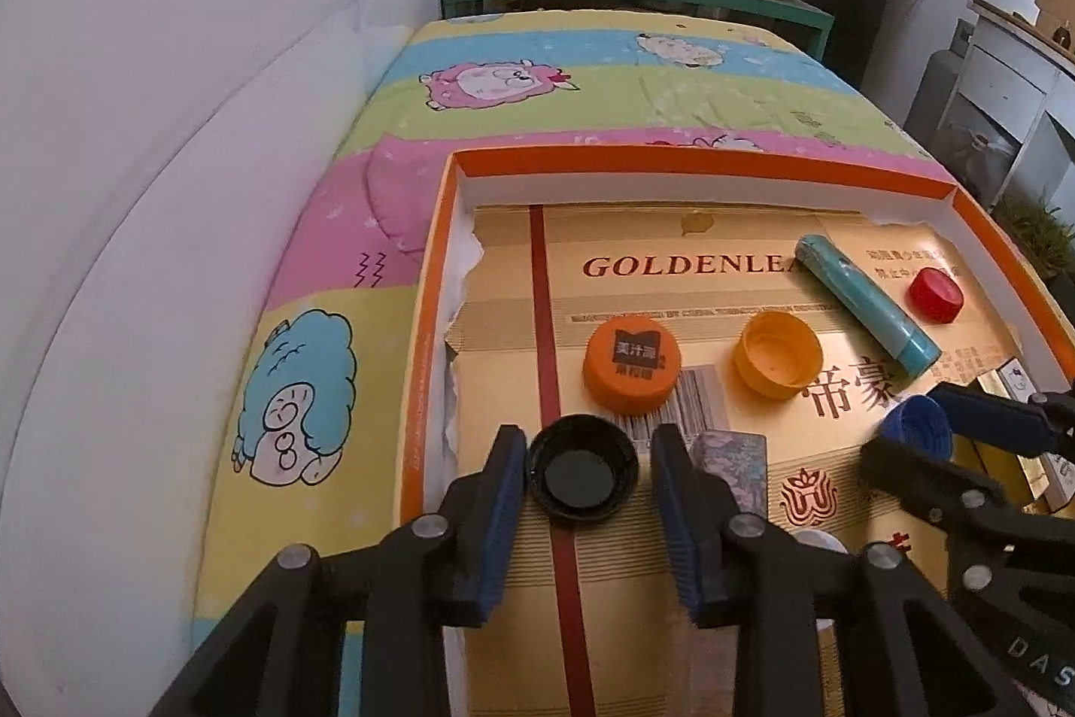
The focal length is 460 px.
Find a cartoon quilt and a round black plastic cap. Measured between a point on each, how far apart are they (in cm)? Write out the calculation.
Cartoon quilt: pixel (306, 467), depth ≈ 12.4 cm
Round black plastic cap: pixel (582, 463), depth ≈ 12.4 cm
Difference in the image plane ≈ 9.0 cm
Depth difference = 12.4 - 12.4 = 0.0 cm
Total distance = sqrt(difference in the image plane^2 + depth difference^2) = sqrt(9.0^2 + 0.0^2) = 9.0 cm
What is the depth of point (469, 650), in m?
0.095
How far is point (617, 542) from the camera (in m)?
0.116
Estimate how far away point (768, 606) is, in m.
0.057
